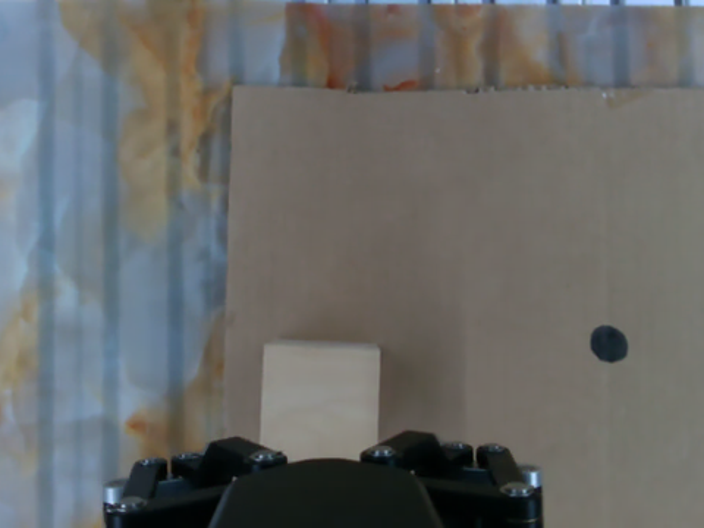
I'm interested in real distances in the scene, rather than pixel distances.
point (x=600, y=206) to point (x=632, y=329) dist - 8 cm
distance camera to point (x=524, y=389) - 40 cm
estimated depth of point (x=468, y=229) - 41 cm
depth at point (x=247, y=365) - 40 cm
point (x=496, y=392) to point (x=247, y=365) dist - 15 cm
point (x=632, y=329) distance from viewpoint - 40 cm
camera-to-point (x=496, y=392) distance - 40 cm
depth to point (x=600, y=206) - 41 cm
